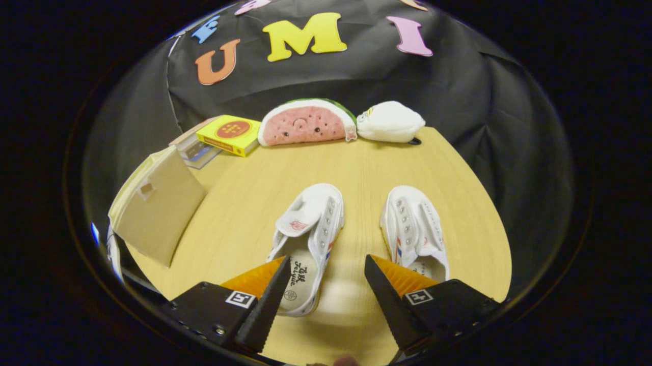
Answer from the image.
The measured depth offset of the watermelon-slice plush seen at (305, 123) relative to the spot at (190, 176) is 146 mm.
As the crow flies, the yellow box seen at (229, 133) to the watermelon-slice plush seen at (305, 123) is 287 mm.
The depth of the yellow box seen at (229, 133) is 464 mm.
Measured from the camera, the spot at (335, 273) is 185 mm away.
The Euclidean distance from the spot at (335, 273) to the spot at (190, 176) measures 378 mm.
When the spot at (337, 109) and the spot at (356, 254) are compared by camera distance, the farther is the spot at (337, 109).
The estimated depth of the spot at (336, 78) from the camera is 541 mm.
